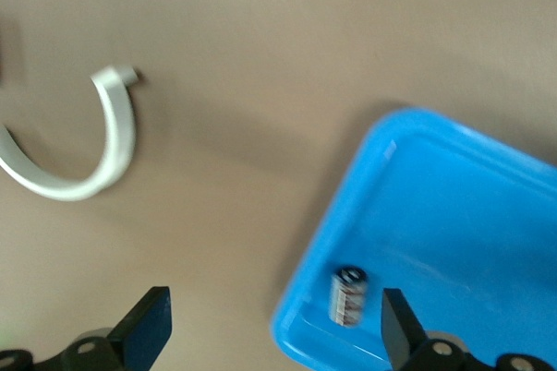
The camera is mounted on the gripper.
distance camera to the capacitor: 31 cm
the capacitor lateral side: right
